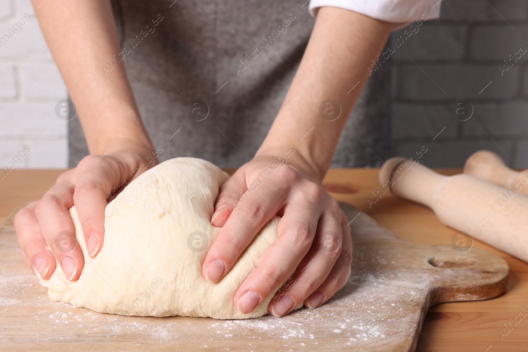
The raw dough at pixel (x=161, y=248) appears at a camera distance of 607 mm.
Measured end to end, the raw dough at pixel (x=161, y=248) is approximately 225 mm.
